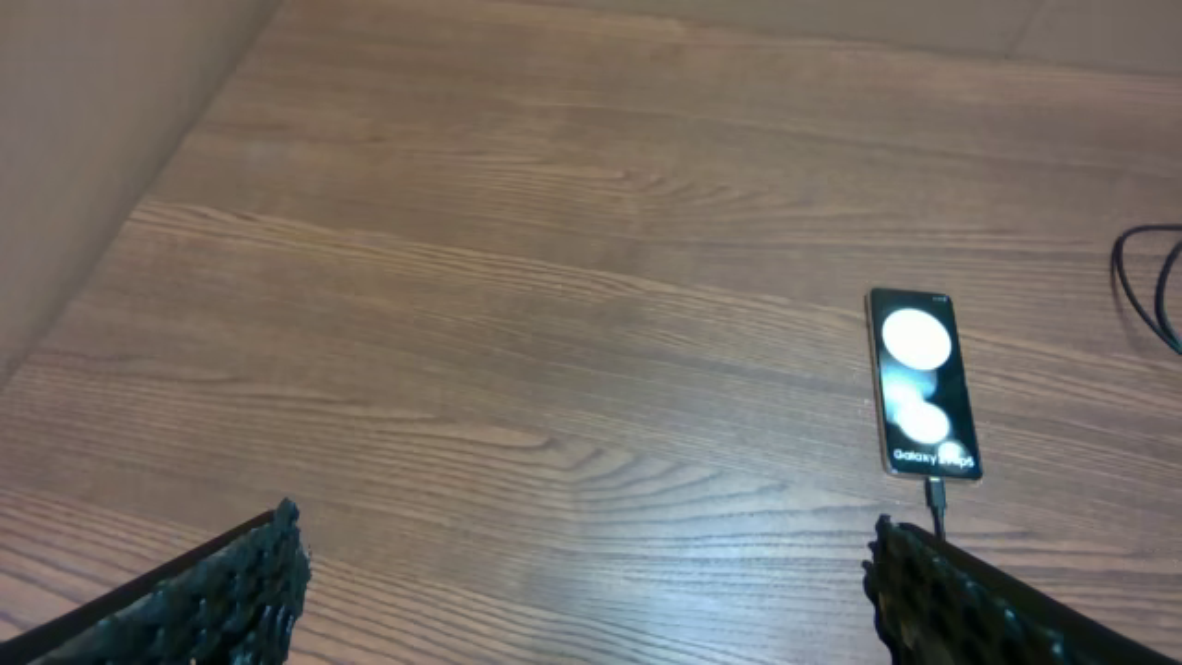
| grip width for the phone | 7.5 centimeters. |
